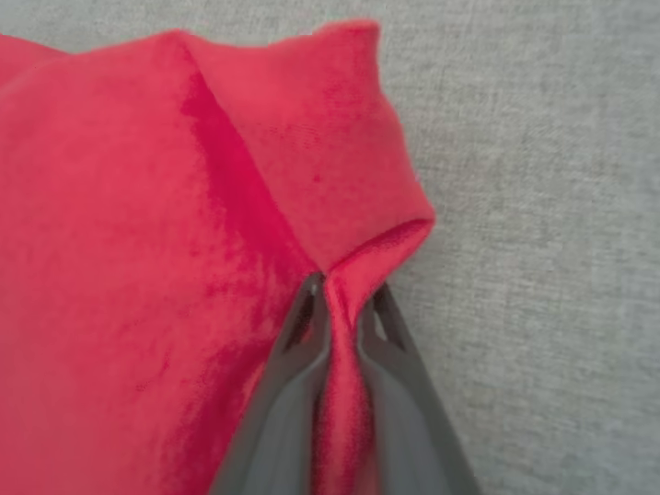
If you measured straight from the spot at pixel [542, 132] to the spot at pixel [547, 364] with a ruler, what would you get in inches? No need to be exact. Leave out the unit.

2

camera to the spot at pixel [479, 101] longer than camera to the spot at pixel [498, 443]? Write 1 for yes and 0 for no.

1

Is the spot at pixel [547, 364] nearer to the camera than the spot at pixel [288, 26], or the other way round?

spot at pixel [547, 364]

Distance from the spot at pixel [498, 443] to the spot at pixel [522, 77] in inches? No need to be exact. Leave out the unit.

4

